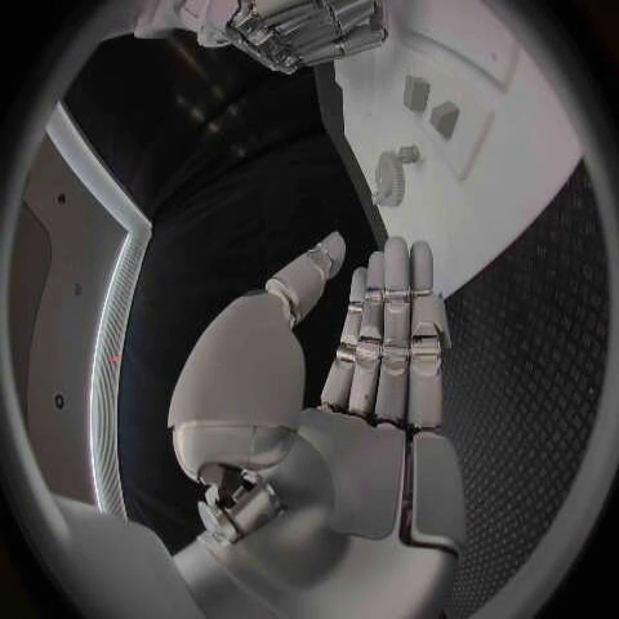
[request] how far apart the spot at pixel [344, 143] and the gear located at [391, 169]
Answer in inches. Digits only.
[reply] 11.3
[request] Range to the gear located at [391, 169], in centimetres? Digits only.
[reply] 17.7
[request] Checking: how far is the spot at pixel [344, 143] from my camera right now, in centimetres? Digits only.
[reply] 37.4
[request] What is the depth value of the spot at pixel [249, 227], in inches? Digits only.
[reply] 39.6
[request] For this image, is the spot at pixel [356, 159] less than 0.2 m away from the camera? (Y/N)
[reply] N.
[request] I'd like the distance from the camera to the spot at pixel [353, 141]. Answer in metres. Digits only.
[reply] 0.303
